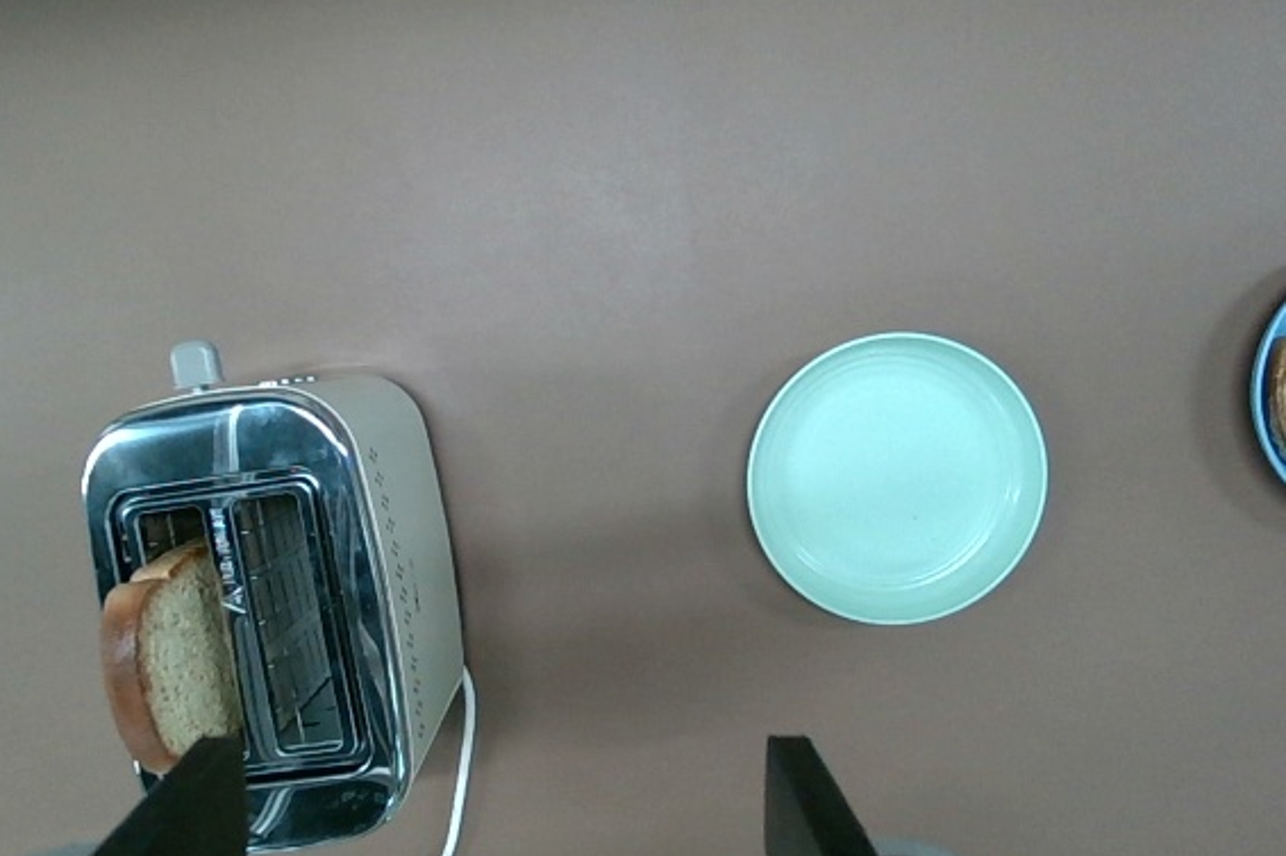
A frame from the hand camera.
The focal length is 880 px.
Question: Width across the mint-green plate at pixel (900,462), please. [millimeters]
Answer: To fit around the mint-green plate at pixel (900,462), the fingers should spread 199 mm.

Question: What is the distance between the camera and the bread slice at pixel (166,655) (millimeters)?
Answer: Judging by eye, the bread slice at pixel (166,655) is 434 mm from the camera.

